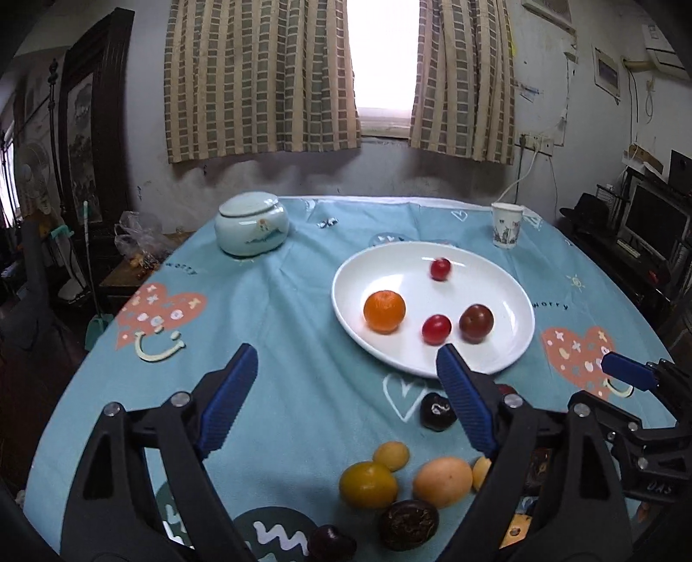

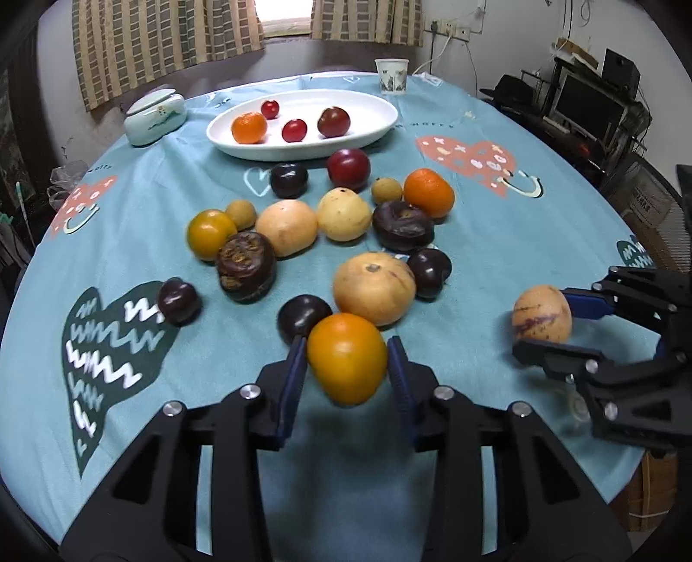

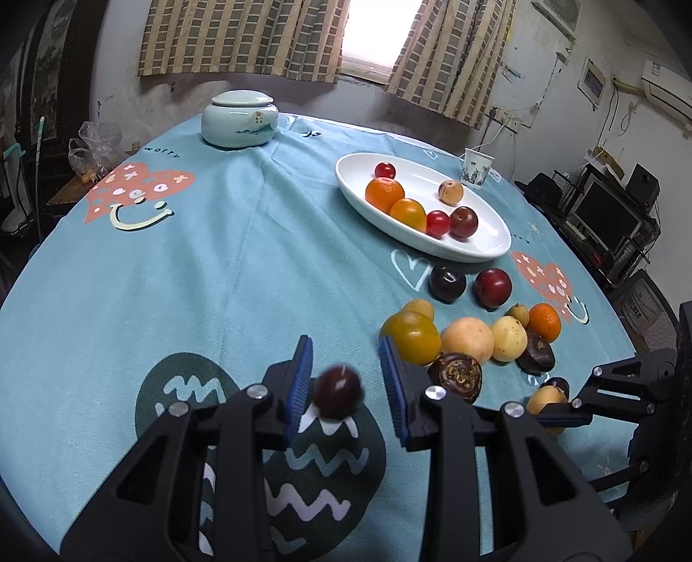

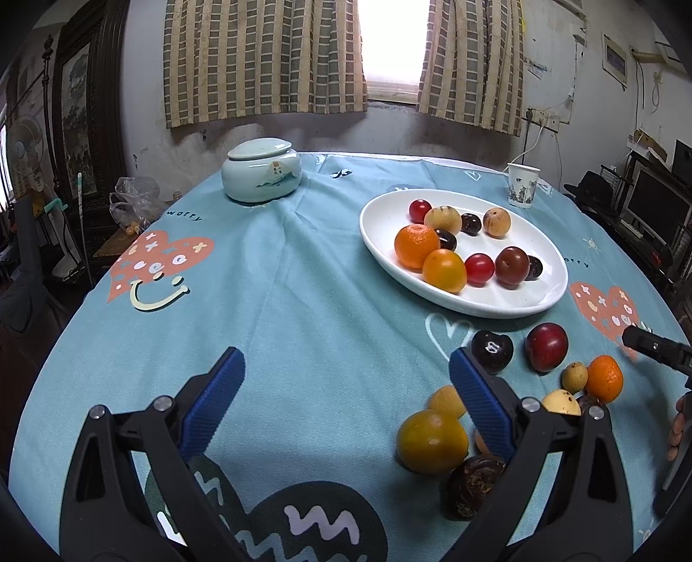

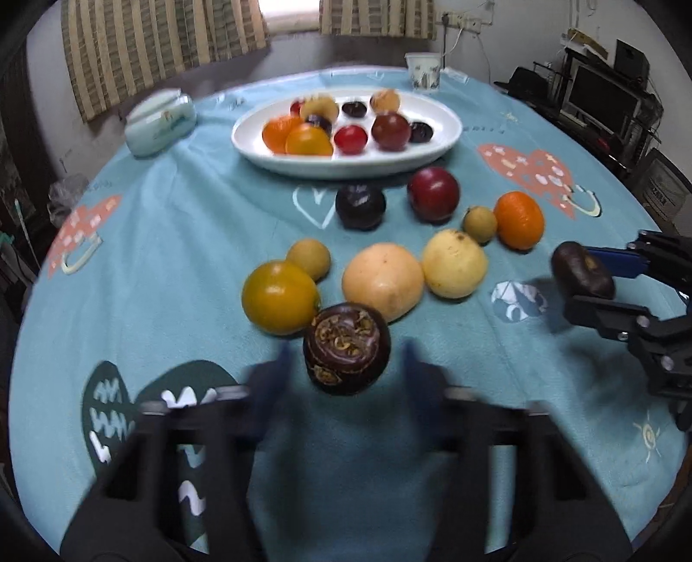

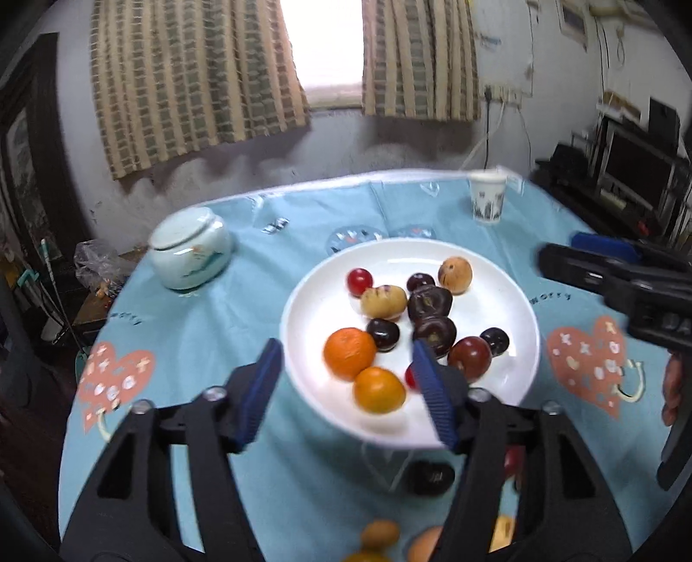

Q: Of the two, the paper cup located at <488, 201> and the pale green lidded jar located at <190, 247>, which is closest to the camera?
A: the pale green lidded jar
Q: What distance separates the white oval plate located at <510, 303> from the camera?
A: about 25.1 centimetres
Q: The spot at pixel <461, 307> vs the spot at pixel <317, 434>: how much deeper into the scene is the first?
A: about 8.9 centimetres
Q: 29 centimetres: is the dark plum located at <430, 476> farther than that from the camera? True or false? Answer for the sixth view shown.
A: false
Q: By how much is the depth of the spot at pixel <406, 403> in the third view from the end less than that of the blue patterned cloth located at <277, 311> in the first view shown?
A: 15.7 centimetres
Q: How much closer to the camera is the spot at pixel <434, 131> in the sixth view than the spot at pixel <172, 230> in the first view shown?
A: 27.4 centimetres
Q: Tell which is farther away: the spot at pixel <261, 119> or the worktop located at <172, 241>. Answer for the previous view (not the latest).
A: the spot at pixel <261, 119>
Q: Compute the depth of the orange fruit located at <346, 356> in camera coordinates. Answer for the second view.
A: about 10.4 centimetres
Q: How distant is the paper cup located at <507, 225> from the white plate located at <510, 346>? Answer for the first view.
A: about 29.6 centimetres
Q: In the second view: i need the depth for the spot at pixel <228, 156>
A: about 28.3 centimetres
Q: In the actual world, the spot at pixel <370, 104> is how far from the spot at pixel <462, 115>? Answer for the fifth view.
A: about 15.6 centimetres
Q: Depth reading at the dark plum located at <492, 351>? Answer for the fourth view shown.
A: about 16.7 centimetres
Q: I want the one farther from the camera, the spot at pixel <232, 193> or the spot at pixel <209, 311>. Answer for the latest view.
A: the spot at pixel <232, 193>
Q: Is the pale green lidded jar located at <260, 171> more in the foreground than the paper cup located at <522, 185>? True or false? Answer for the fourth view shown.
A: true
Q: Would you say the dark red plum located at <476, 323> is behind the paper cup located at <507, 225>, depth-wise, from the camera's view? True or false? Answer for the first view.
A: false
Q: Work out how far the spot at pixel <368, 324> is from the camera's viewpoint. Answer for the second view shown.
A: about 12.0 centimetres
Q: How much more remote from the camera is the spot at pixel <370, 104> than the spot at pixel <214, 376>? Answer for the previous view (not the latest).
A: about 18.0 centimetres
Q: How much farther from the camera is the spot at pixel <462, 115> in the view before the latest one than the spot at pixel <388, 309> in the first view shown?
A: 6.5 centimetres
